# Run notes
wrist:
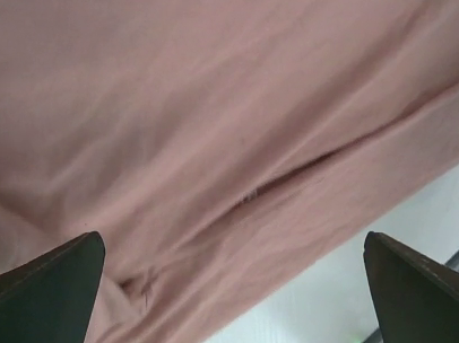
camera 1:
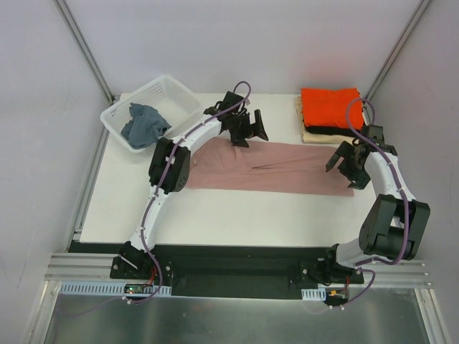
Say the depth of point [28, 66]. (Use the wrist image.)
6.2 inches
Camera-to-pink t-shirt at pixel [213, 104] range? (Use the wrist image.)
8.5 inches
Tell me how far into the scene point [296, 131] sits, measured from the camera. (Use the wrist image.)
10.0 inches
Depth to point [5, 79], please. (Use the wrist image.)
6.0 inches
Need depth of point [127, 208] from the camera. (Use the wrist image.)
8.0 inches
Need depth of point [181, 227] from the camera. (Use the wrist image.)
8.9 inches
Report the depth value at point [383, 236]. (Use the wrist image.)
5.2 inches
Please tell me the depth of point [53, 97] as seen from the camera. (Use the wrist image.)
6.5 inches
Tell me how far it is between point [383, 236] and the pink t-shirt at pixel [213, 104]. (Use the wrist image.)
4.4 inches
